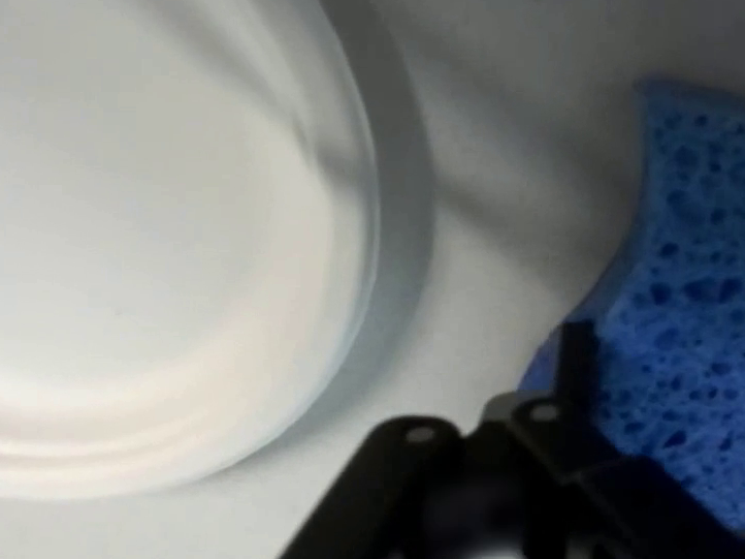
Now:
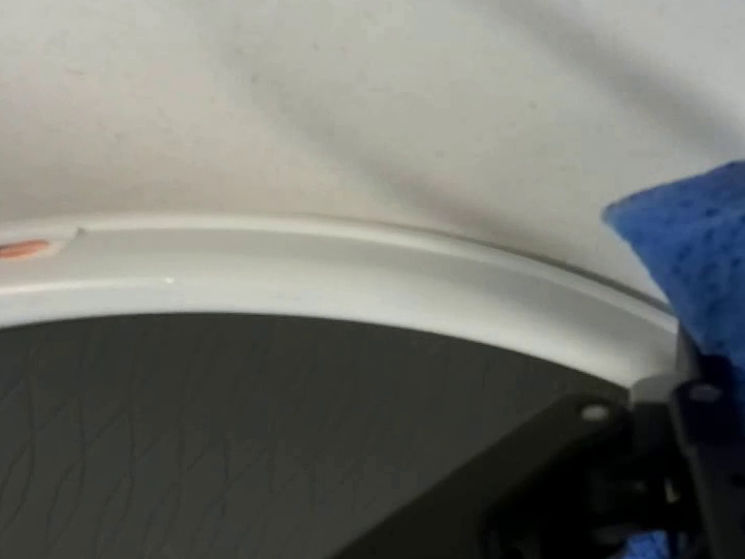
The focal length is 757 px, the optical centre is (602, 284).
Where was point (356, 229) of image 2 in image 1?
out of view
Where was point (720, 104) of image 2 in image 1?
out of view
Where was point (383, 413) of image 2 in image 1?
out of view
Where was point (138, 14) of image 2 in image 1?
out of view
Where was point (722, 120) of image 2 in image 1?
out of view
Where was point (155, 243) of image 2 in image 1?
out of view
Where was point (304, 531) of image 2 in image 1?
out of view
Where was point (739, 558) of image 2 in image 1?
on the gripper
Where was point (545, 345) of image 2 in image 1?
out of view
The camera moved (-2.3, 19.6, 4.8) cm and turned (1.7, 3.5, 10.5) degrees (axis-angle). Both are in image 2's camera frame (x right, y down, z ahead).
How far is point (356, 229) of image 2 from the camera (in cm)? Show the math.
Same point in image 1: out of view, so can't triangulate
Depth ≈ 17.4 cm
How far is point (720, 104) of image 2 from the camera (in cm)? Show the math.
Same point in image 1: out of view, so can't triangulate
Depth ≈ 19.3 cm
